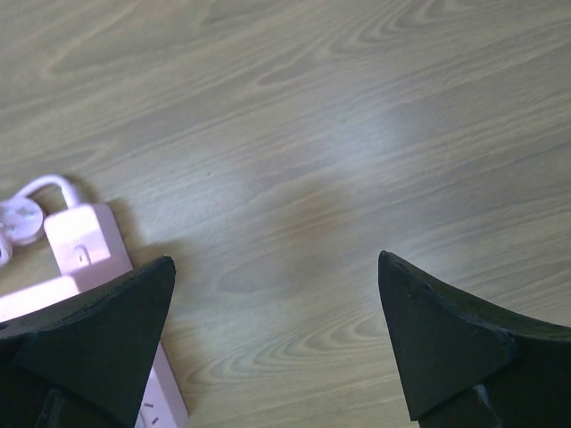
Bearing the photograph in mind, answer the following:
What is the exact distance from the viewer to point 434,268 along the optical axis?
275mm

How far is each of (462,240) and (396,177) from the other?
2.78 inches

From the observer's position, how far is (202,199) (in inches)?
11.18

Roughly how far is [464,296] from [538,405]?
4.1 centimetres

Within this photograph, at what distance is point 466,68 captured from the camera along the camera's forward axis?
0.26 metres

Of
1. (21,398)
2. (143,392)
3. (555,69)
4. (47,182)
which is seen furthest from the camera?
(47,182)

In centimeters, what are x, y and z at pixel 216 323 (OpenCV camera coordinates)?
(-5.9, 8.9, 29.2)

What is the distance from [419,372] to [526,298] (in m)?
0.22

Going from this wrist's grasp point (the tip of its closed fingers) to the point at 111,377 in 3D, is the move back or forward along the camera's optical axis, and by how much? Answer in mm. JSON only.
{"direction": "back", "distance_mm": 51}

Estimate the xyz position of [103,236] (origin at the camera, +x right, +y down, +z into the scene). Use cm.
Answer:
(-14.0, 1.5, 26.7)

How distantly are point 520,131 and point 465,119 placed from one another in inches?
1.65

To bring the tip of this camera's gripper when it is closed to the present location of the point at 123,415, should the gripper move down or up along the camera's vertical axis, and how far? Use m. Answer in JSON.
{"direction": "down", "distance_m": 0.041}

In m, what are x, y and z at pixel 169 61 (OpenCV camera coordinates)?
(-0.092, -0.122, 0.275)

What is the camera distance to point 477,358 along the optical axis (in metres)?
0.07

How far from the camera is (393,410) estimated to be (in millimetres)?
289

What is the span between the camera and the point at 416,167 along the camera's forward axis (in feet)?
0.88

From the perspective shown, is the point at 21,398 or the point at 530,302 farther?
the point at 530,302

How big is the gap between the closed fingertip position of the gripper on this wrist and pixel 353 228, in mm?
141

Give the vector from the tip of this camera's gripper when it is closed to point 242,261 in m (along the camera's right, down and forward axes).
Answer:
(-0.031, 0.017, 0.137)

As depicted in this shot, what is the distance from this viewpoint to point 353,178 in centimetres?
27.4

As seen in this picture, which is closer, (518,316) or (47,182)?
(518,316)

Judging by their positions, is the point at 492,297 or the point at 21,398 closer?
the point at 21,398

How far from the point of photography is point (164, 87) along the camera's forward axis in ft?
0.91

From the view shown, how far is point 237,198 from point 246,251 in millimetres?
44

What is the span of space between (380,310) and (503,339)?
0.23 meters

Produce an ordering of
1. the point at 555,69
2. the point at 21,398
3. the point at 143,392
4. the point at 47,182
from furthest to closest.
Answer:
the point at 47,182 > the point at 555,69 > the point at 143,392 > the point at 21,398

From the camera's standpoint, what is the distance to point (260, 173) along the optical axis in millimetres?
279
